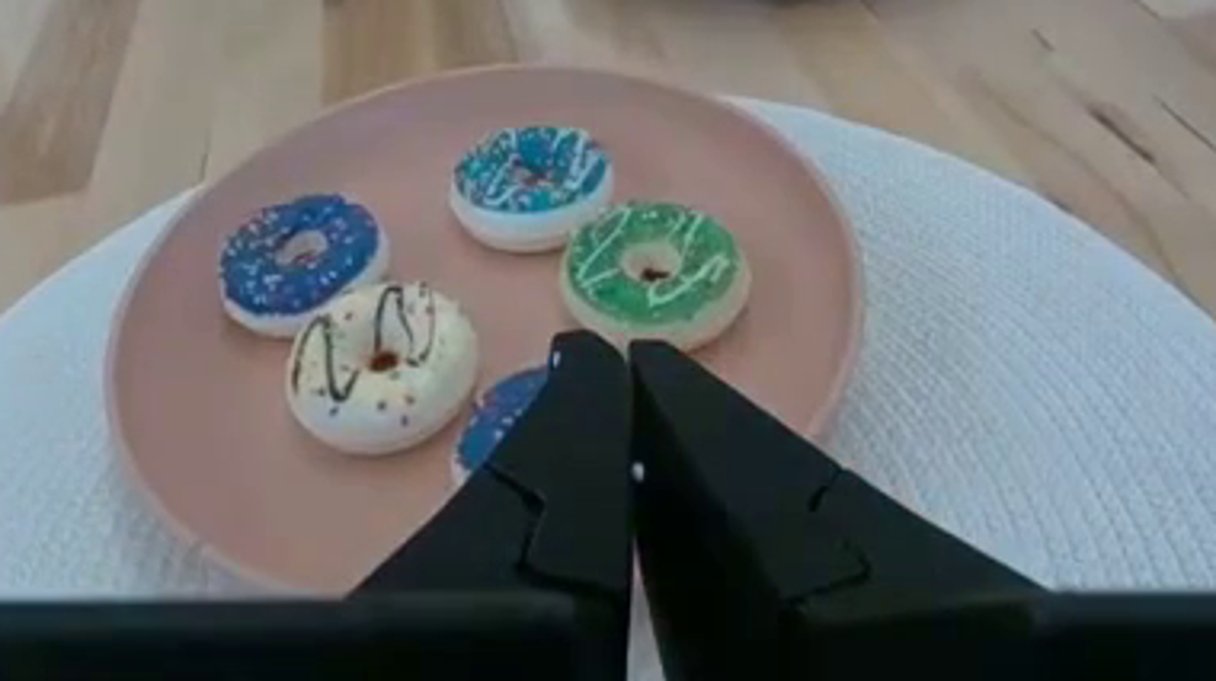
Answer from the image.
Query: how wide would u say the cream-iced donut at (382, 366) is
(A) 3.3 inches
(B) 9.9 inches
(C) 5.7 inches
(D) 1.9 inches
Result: (D)
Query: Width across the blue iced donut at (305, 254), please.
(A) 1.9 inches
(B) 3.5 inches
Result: (A)
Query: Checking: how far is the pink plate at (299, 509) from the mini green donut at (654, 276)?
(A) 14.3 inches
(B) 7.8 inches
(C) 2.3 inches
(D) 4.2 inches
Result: (D)
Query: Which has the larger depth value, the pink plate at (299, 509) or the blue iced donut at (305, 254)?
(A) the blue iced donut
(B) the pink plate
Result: (A)
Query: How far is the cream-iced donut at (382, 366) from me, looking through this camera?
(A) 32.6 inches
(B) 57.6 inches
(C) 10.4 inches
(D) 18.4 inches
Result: (C)
